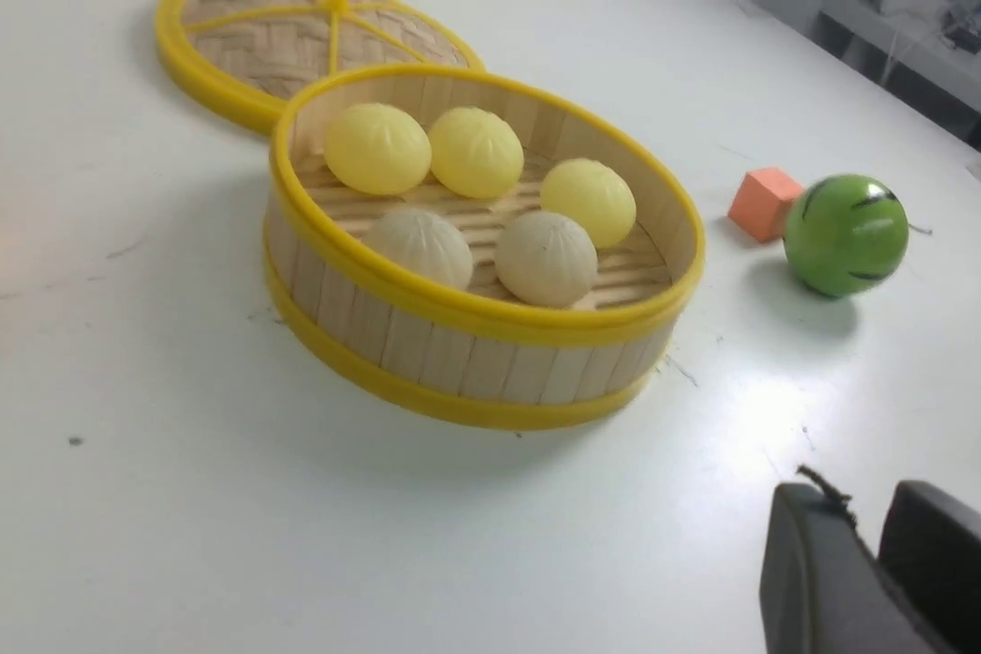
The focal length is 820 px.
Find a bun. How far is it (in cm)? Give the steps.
Pixel: (476, 153)
Edge pixels: (472, 106), (481, 199)
Apparent span = √((481 - 472)² + (199 - 106)²) = 93 px
Physical span ≈ 5.3 cm
Distance from the camera = focal length · physical span / apparent span = 820 · 5.3 / 93 = 46.7 cm
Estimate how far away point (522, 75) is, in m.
0.676
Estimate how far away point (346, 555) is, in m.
0.309
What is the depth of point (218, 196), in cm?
43.9
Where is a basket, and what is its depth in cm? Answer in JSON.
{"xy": [462, 363], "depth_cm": 35.4}
